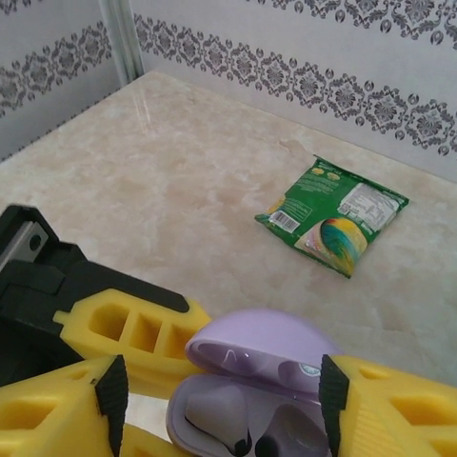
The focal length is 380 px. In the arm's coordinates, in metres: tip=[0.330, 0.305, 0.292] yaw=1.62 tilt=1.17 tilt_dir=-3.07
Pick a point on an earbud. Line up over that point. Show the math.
Earbud: at (216, 411)
Spot straight below the gripper: (226, 388)
Gap right in the picture ≈ -0.002 m
Gap up in the picture ≈ -0.006 m
Picture right, in the arm's axes = (cos(yaw), sin(yaw)) = (cos(1.62), sin(1.62)) = (-0.049, 0.999)
Picture up, in the arm's axes = (-sin(yaw), cos(yaw)) = (-0.999, -0.049)
Move = gap right × picture right + gap up × picture up = -0.002 × (-0.049, 0.999) + (-0.006) × (-0.999, -0.049) = (0.006, -0.002) m
New position = tip + move = (0.330, 0.305) + (0.006, -0.002) = (0.336, 0.303) m
Length of the move = √(0.006² + (-0.002)²) = 0.006 m
Lined up before the move (within 0.02 m)? 0.006 < 0.02, so yes
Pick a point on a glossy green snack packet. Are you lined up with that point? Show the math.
Glossy green snack packet: at (332, 213)
Spot straight below the gripper: (226, 388)
Gap right in the picture ≈ 0.122 m
Gap up in the picture ≈ 0.282 m
Picture right, in the arm's axes = (cos(yaw), sin(yaw)) = (cos(1.62), sin(1.62)) = (-0.049, 0.999)
Picture up, in the arm's axes = (-sin(yaw), cos(yaw)) = (-0.999, -0.049)
Move = gap right × picture right + gap up × picture up = 0.122 × (-0.049, 0.999) + 0.282 × (-0.999, -0.049) = (-0.288, 0.108) m
New position = tip + move = (0.330, 0.305) + (-0.288, 0.108) = (0.042, 0.413) m
Length of the move = √((-0.288)² + 0.108²) = 0.308 m
Lined up (within 0.02 m)? 0.308 ≥ 0.02, so no
